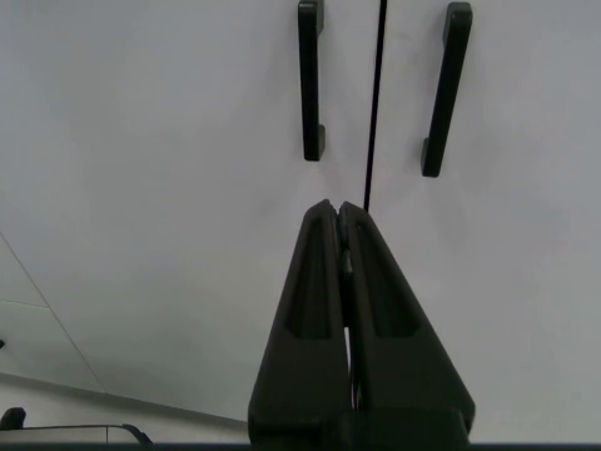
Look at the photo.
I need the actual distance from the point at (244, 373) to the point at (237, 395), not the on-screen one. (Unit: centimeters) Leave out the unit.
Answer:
6.7
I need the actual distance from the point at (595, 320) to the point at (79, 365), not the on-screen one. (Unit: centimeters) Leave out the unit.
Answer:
64.4
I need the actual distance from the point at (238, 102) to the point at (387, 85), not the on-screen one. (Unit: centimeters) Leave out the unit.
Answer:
9.3
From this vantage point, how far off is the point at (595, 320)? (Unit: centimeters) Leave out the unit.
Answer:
31.2
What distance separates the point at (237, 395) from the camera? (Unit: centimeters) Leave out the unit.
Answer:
55.3
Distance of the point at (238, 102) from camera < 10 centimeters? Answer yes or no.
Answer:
No.
